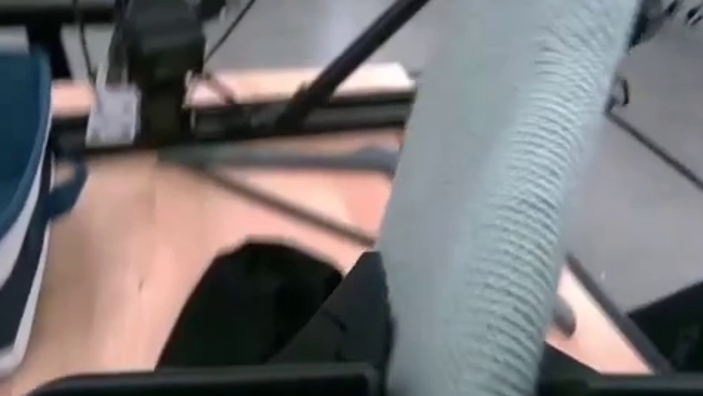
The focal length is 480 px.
Question: Which is the more distant of the spot at pixel <378, 159> and the sock @ <500, 196>?
Answer: The spot at pixel <378, 159>.

Question: Ranking the spot at pixel <638, 132> and the spot at pixel <341, 63> by distance from the camera, which comes out farther?
Answer: The spot at pixel <638, 132>.

Question: Pick the nearer of the spot at pixel <344, 9> and the spot at pixel <645, 184>.
Answer: The spot at pixel <645, 184>.

Question: How far off is the spot at pixel <685, 92> from the sock @ <500, 196>?
Answer: 11.2 ft.

Question: Can you tell if the spot at pixel <685, 92> is more than 6 ft away from the camera? Write 1 for yes and 0 for no.
Answer: 1

